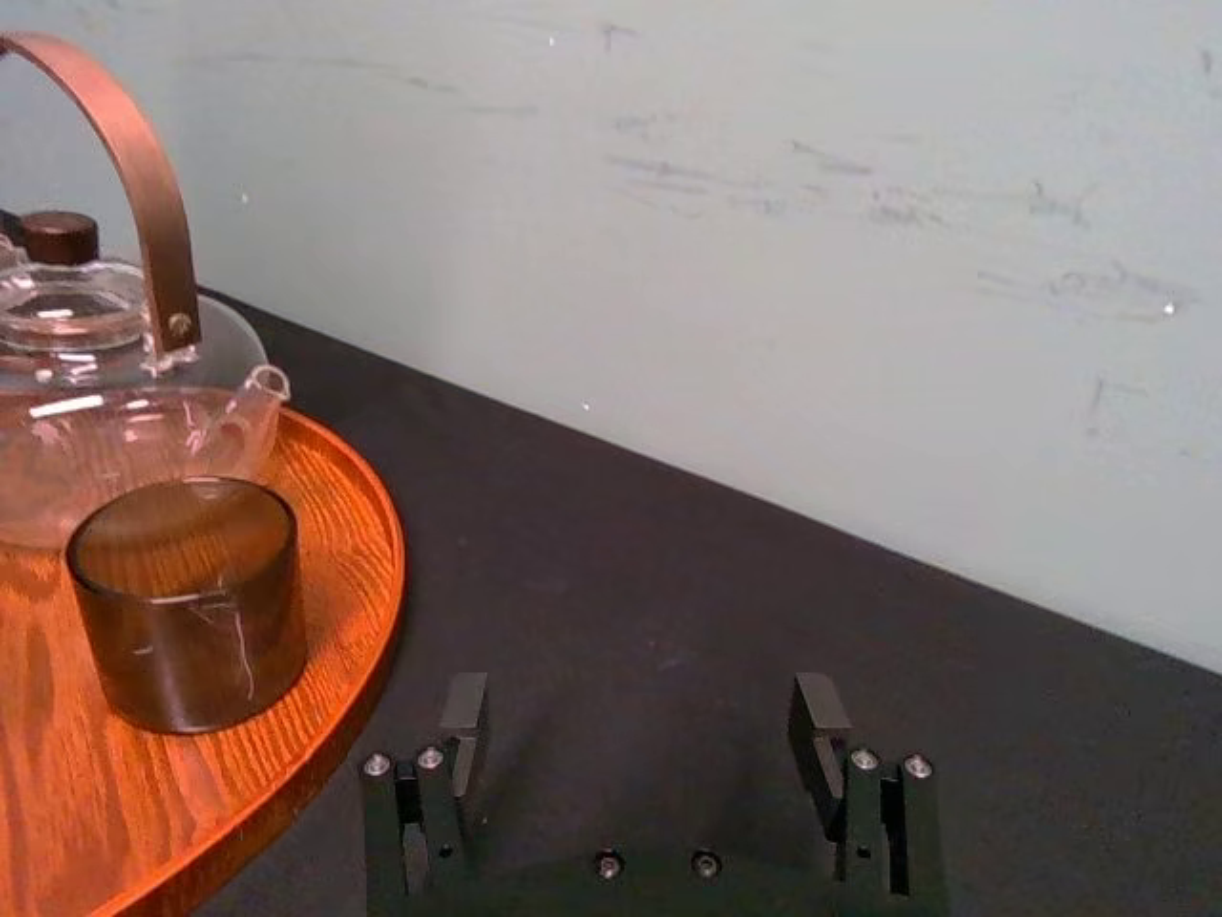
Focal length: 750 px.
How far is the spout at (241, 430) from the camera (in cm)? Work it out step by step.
Physical size ≈ 2.5 cm
Opposite edges: (221, 410), (266, 454)
Size in the image = sqrt((266 - 221)^2 + (454 - 410)^2) = 63 px
Distance from the camera = focal length * physical size / size in the image = 750 * 2.5 / 63 = 29.8 cm
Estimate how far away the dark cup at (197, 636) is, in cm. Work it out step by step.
Physical size ≈ 8.5 cm
Opposite edges: (170, 481), (214, 728)
Size in the image = sqrt((214 - 170)^2 + (728 - 481)^2) = 251 px
Distance from the camera = focal length * physical size / size in the image = 750 * 8.5 / 251 = 25.4 cm
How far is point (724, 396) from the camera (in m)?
0.416
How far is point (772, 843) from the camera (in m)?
0.244
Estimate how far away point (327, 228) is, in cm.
50.3
